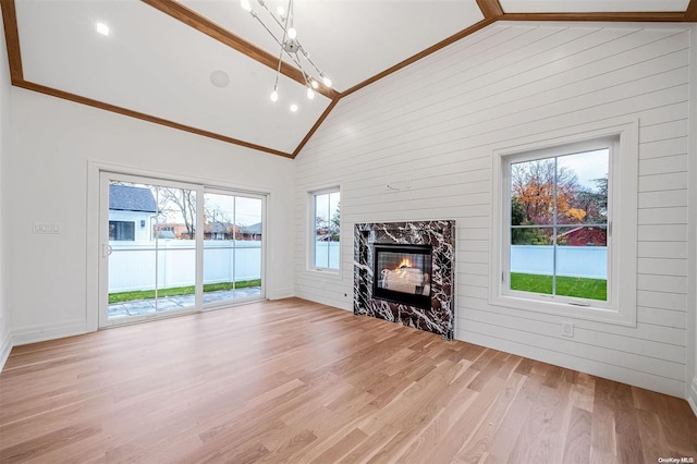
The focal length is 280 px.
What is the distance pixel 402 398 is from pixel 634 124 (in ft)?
9.09

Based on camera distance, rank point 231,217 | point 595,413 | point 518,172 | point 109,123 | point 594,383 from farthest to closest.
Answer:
point 231,217 → point 109,123 → point 518,172 → point 594,383 → point 595,413

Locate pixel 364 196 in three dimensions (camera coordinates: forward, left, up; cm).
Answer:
(418, -24, 54)

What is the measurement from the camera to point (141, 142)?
367 centimetres

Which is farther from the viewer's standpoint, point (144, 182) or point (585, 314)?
point (144, 182)

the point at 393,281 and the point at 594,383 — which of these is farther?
the point at 393,281

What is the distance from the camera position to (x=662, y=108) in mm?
2096

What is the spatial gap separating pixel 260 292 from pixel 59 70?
3810 millimetres

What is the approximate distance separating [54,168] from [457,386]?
4.65 m

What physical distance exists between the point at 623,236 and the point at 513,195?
0.93 meters

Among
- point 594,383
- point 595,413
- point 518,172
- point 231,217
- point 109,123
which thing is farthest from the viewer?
point 231,217

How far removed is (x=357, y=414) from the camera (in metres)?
1.79

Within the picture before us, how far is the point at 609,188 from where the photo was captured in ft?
7.80

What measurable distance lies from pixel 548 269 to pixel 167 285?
471cm

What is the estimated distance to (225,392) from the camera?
2.03 m

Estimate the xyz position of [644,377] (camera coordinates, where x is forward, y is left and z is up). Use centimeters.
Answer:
(212, -227, -112)

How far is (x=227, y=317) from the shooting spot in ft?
12.8

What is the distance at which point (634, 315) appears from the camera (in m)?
2.16

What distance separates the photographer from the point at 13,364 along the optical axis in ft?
8.00

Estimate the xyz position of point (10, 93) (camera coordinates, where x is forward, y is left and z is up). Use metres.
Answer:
(2.86, 3.50, 1.44)

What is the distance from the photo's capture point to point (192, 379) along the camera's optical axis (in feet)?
7.27

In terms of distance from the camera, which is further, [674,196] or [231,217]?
[231,217]

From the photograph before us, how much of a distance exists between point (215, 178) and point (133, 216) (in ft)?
3.94
